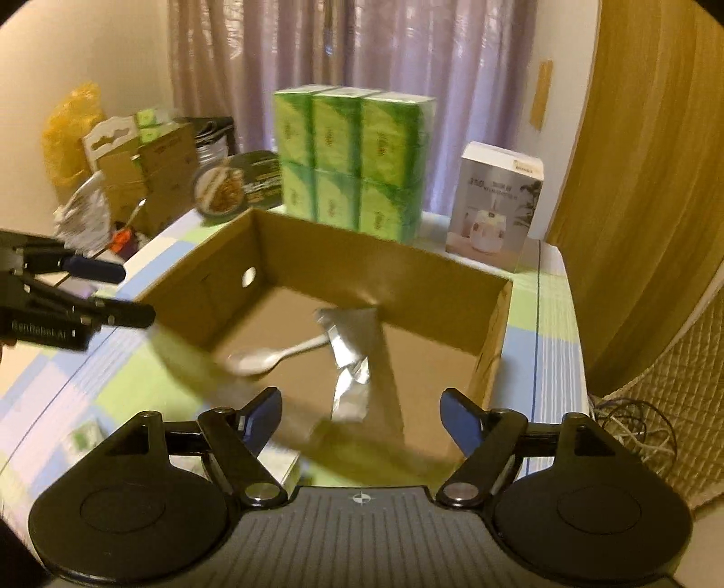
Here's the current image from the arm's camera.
Operator: Need the camera-distance difference: point (603,78) minus point (155,329).
Robot: 5.2 inches
Operator: camera to point (574,204) distance pls
Robot: 21.8 inches
Operator: What's the depth to point (116,117)?
Robot: 41.0 inches
